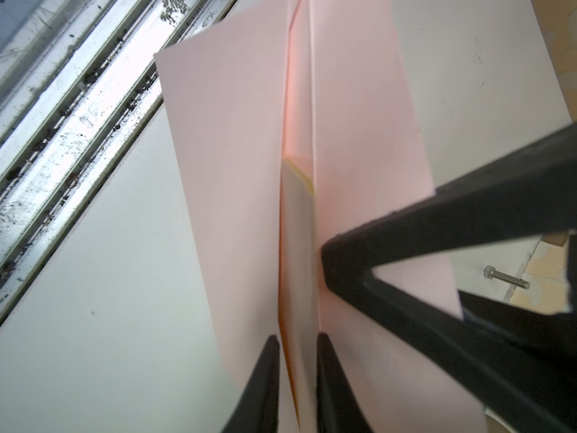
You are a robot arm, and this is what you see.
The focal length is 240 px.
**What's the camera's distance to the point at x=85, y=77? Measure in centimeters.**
20 centimeters

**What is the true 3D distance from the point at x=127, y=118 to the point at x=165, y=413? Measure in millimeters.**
283 millimeters

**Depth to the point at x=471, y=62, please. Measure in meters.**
0.37 meters

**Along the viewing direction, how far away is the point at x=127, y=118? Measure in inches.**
8 inches

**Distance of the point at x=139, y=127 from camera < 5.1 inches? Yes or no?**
No

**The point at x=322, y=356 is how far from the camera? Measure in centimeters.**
8 centimeters

